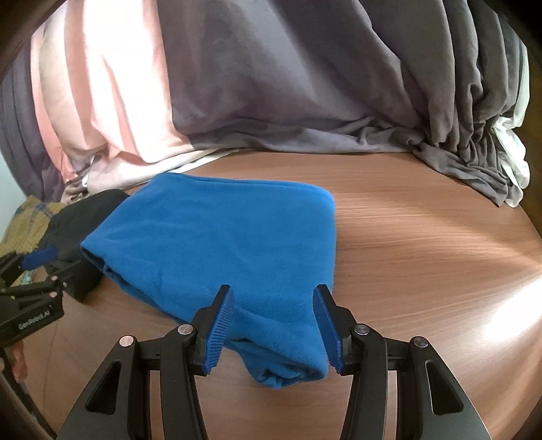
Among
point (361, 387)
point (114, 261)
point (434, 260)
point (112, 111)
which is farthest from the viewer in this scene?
point (112, 111)

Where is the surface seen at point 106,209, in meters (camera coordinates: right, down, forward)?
(-0.270, -0.039, 0.257)

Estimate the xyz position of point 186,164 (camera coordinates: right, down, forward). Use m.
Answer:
(-0.189, -0.150, 0.411)

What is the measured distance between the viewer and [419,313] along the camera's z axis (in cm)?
15.8

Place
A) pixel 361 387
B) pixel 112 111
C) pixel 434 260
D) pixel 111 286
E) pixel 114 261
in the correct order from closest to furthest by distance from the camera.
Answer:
pixel 361 387
pixel 114 261
pixel 434 260
pixel 111 286
pixel 112 111

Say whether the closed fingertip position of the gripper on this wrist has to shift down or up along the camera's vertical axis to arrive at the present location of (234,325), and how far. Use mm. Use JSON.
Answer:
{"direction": "down", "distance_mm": 26}

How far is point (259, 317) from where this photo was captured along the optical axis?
0.135 m

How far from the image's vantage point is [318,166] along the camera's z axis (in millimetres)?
348

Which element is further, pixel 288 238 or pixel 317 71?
pixel 317 71

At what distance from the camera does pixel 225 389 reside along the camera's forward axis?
0.138m

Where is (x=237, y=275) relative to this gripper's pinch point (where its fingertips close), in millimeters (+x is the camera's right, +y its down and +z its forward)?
(-29, -5, 28)

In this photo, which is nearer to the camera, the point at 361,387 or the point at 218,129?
the point at 361,387

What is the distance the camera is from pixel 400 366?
6.2cm

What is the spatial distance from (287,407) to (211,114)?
17.19 inches

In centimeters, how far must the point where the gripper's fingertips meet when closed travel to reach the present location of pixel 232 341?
5.1

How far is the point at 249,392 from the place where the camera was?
0.443 ft

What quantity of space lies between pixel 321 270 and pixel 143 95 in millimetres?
442

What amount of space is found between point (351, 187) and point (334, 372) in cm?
25.3

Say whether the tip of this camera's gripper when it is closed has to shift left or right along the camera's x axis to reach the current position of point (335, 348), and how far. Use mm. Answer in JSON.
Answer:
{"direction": "right", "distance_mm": 23}

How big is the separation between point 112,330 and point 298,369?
219mm

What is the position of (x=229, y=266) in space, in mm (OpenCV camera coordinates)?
(-35, 26, 162)

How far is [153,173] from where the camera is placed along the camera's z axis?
0.400 m

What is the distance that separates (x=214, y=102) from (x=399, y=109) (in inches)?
13.70

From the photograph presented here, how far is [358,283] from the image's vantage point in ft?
0.635

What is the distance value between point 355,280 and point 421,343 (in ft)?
0.449

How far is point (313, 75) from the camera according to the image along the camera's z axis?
283 mm

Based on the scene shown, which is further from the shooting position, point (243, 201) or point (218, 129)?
point (218, 129)
